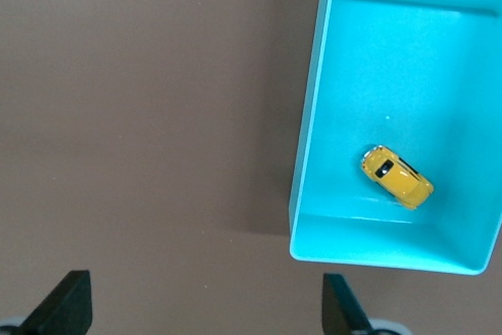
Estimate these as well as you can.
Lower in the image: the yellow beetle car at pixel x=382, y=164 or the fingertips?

the fingertips

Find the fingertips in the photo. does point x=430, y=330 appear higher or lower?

lower

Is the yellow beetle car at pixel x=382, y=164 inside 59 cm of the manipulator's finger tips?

yep

